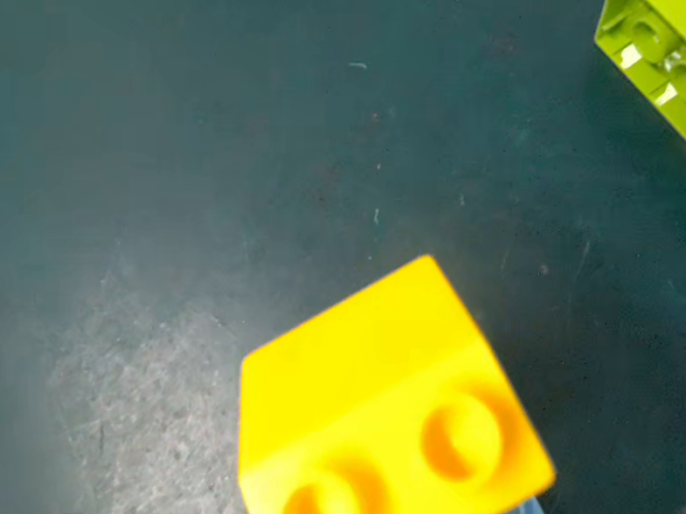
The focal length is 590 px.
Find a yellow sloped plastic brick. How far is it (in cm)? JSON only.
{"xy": [391, 449], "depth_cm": 8.5}
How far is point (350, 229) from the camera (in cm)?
17.8
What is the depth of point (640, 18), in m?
0.16
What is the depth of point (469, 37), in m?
0.19
